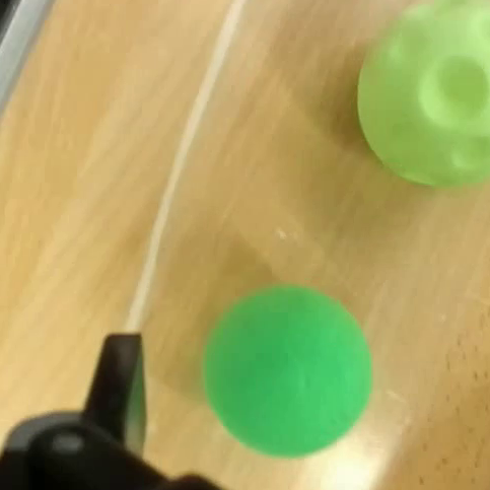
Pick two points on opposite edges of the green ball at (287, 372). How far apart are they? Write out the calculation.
Actual size ≈ 5.6 cm
Opposite edges: (248, 295), (325, 448)
Size in the image = √((325 - 248)² + (448 - 295)²) = 171 px
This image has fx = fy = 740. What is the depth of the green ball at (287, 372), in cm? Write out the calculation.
Depth = focal length × actual size / size in the image = 740 × 5.6 / 171 = 24.2 cm
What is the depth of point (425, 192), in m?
0.30
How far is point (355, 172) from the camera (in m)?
0.29
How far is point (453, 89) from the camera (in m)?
0.23
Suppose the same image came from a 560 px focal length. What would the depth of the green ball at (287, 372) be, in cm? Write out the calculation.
Depth = focal length × actual size / size in the image = 560 × 5.6 / 171 = 18.3 cm
